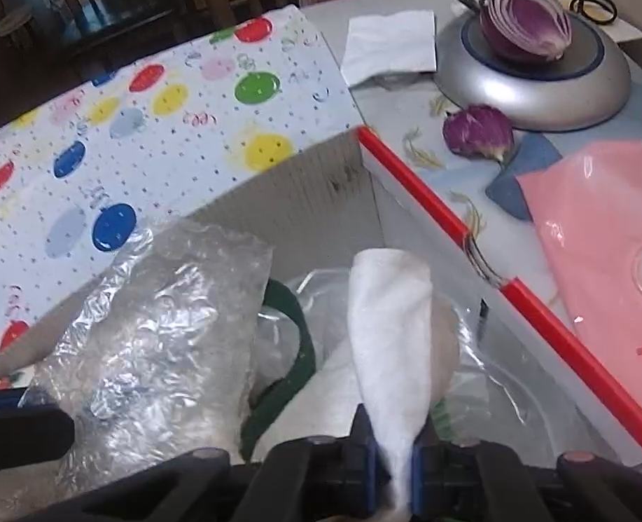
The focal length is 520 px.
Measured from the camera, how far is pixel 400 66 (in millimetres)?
419

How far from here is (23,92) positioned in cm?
213.5

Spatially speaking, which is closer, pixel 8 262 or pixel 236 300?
pixel 236 300

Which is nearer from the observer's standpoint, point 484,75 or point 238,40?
point 484,75

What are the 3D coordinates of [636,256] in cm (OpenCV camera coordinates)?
(19.2, -0.5, 27.9)

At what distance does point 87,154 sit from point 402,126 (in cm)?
30.0

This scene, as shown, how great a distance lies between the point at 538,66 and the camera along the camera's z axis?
360 mm

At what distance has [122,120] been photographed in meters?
0.480

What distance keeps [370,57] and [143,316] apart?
1.163ft

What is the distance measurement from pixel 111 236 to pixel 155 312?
26.0 centimetres

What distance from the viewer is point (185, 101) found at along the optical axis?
47.2 centimetres

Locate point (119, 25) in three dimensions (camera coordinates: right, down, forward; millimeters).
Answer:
(-608, -686, 1342)

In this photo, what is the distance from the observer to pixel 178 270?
6.78 inches

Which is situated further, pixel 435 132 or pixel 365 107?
pixel 365 107

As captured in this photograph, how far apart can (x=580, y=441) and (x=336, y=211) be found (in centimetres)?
17.2

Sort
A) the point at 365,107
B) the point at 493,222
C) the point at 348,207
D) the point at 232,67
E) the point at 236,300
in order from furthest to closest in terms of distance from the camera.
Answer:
the point at 232,67, the point at 365,107, the point at 493,222, the point at 348,207, the point at 236,300

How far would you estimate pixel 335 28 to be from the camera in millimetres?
490

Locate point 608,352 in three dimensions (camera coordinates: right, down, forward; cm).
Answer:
(15.9, 5.0, 25.7)

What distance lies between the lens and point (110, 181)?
0.433 metres

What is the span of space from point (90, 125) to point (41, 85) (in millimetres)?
2066

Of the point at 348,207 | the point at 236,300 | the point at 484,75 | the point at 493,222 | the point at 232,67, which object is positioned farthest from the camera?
the point at 232,67

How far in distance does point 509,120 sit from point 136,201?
0.976 ft

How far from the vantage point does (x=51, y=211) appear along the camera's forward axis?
0.433 m
